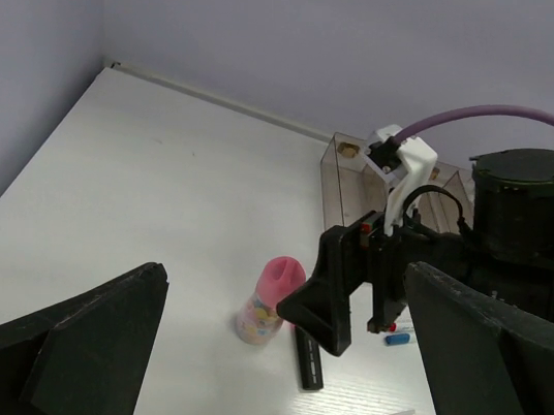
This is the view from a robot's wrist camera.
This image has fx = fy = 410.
Prompt: Is it the case that the spot at pixel (87, 355) is closer to the camera than the spot at pixel (109, 190)? Yes or no?
Response: yes

Prompt: Compute the depth of the spot at pixel (322, 249) in camera coordinates. (Unit: cm)
Response: 27.3 centimetres

Prompt: Is the distance from the camera to the spot at pixel (70, 13) greater than the distance to the spot at pixel (458, 72)? Yes or no?
Response: no

Prompt: Estimate how far from the lens the spot at pixel (344, 35) is. (Unit: cm)
Response: 63.4 centimetres

Prompt: Please report the distance between the lens and the spot at pixel (303, 223). (Unit: cm)
Response: 58.7 centimetres

Prompt: For the log: distance between the spot at pixel (109, 190) and the spot at pixel (458, 72)? (Unit: cm)
Response: 55.9 centimetres

